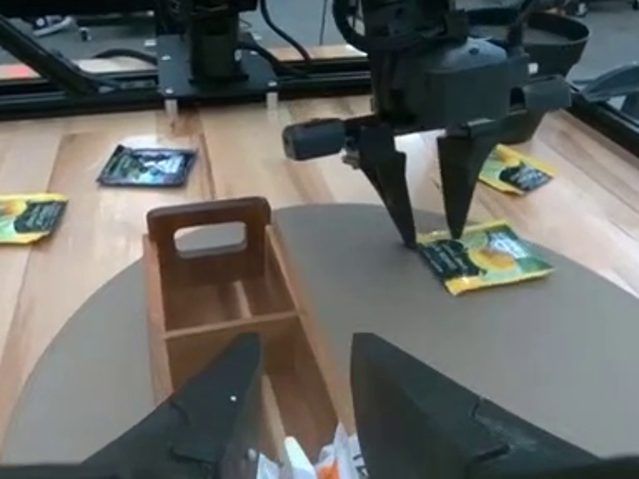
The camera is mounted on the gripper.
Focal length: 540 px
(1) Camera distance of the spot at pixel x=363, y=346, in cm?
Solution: The spot at pixel x=363, y=346 sits about 10.0 centimetres away.
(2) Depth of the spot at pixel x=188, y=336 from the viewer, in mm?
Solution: The depth is 262 millimetres.
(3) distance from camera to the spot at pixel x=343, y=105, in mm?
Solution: Maybe 595 millimetres.
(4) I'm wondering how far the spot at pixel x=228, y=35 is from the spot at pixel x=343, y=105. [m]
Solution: They're about 0.140 metres apart.
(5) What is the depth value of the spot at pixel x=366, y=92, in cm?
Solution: Roughly 62.7 centimetres.
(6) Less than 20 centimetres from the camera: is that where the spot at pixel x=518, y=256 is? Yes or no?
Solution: No.
